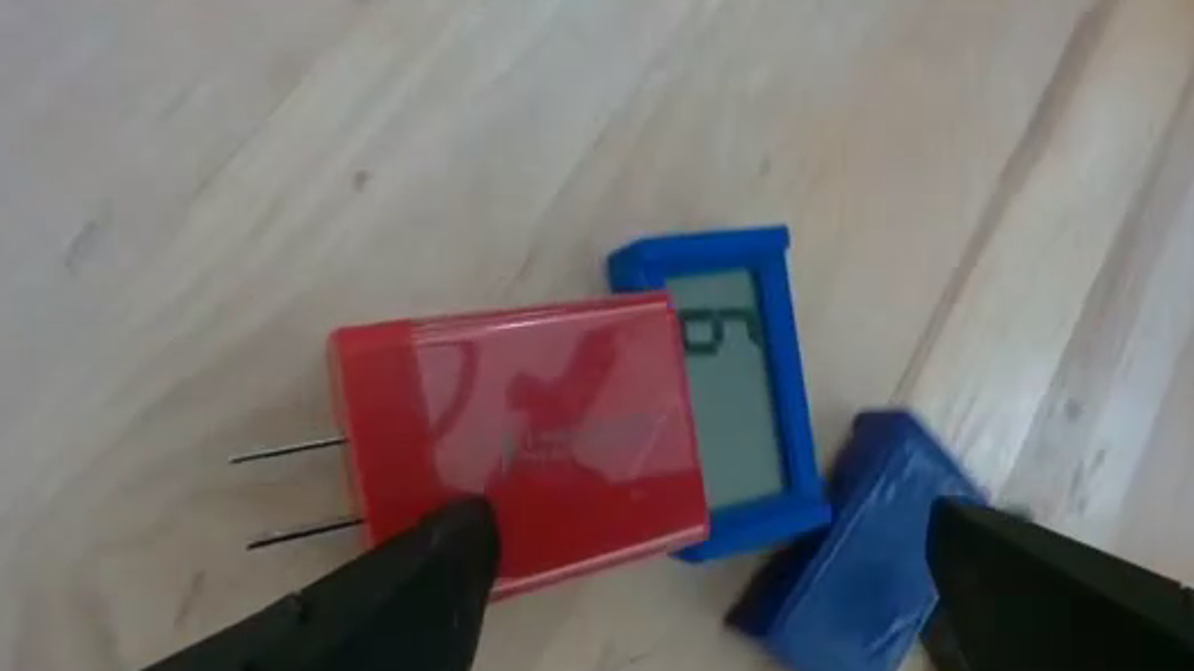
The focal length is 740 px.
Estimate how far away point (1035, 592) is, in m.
0.081
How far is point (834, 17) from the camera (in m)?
0.145
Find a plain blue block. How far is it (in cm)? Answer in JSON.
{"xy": [848, 562], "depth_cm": 15.2}
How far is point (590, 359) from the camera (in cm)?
10.5
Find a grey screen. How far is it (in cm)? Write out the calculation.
Pixel: (727, 386)
Opposite edges: (709, 274), (751, 499)
Size in the image = sqrt((751 - 709)^2 + (499 - 274)^2) = 229 px
Real size: about 4.4 cm
Distance from the camera = focal length * real size / size in the image = 740 * 4.4 / 229 = 14.2 cm
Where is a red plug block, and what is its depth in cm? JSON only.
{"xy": [521, 441], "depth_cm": 10.2}
